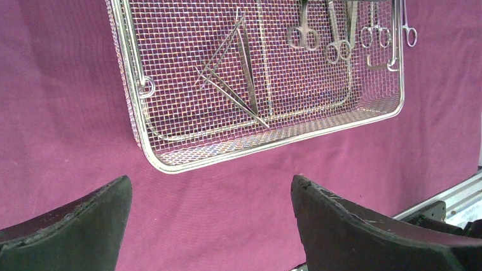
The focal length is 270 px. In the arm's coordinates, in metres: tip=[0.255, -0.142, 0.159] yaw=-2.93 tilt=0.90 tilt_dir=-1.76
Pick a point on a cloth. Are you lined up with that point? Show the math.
Cloth: pixel (39, 144)
Going straight down, the gripper lands at: (165, 163)
Offset right in the picture ~ -0.097 m
Offset up in the picture ~ 0.017 m
Picture right, in the arm's axes = (cos(yaw), sin(yaw)) = (cos(-2.93), sin(-2.93)) = (-0.978, -0.210)
Picture up, in the arm's axes = (-sin(yaw), cos(yaw)) = (0.210, -0.978)
Move = offset right * picture right + offset up * picture up = -0.097 * (-0.978, -0.210) + 0.017 * (0.210, -0.978) = (0.098, 0.004) m
Target = tip + move = (0.255, -0.142) + (0.098, 0.004) = (0.353, -0.138) m
Length of the move = sqrt(0.098**2 + 0.004**2) = 0.098 m
Lined up (within 0.02 m)? 0.098 >= 0.02, so no
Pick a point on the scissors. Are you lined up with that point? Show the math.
Scissors: pixel (302, 29)
Going straight down, the gripper lands at: (165, 163)
Offset right in the picture ~ 0.202 m
Offset up in the picture ~ 0.157 m
Picture right, in the arm's axes = (cos(yaw), sin(yaw)) = (cos(-2.93), sin(-2.93)) = (-0.978, -0.210)
Picture up, in the arm's axes = (-sin(yaw), cos(yaw)) = (0.210, -0.978)
Move = offset right * picture right + offset up * picture up = 0.202 * (-0.978, -0.210) + 0.157 * (0.210, -0.978) = (-0.165, -0.196) m
Target = tip + move = (0.255, -0.142) + (-0.165, -0.196) = (0.090, -0.338) m
Length of the move = sqrt((-0.165)**2 + (-0.196)**2) = 0.256 m
Lined up (within 0.02 m)? 0.256 >= 0.02, so no
